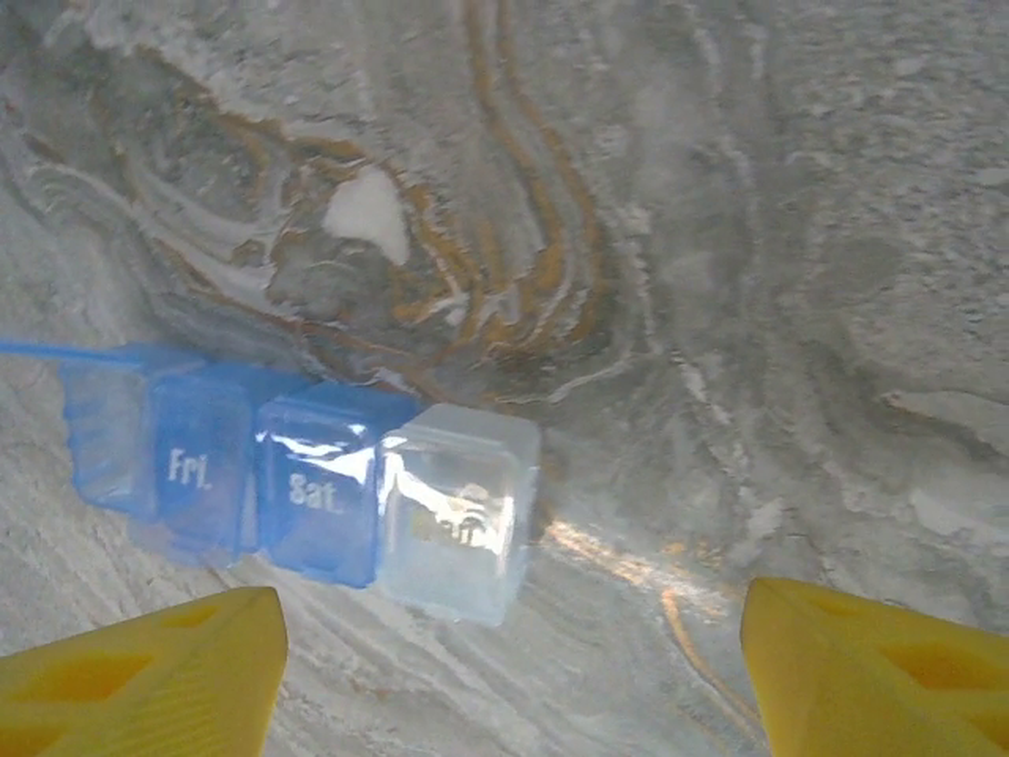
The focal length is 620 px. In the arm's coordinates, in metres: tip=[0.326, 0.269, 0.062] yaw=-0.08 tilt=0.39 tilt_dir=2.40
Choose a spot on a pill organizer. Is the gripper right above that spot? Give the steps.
Pill organizer: at (316, 483)
Going straight down, the gripper lands at: (575, 497)
Gap right in the image ≈ -0.050 m
Gap up in the image ≈ 0.007 m
Image right, in the arm's axes = (cos(yaw), sin(yaw)) = (cos(-0.08), sin(-0.08)) = (0.997, -0.080)
Image up, in the arm's axes = (-sin(yaw), cos(yaw)) = (0.080, 0.997)
Move = gap right · image right + gap up · image up = -0.050 · (0.997, -0.080) + 0.007 · (0.080, 0.997) = (-0.049, 0.011) m
Goal = tip + move = (0.326, 0.269) + (-0.049, 0.011) = (0.277, 0.280) m
Length of the move = √((-0.049)² + 0.011²) = 0.050 m
Lined up (within 0.02 m)? 0.050 ≥ 0.02, so no
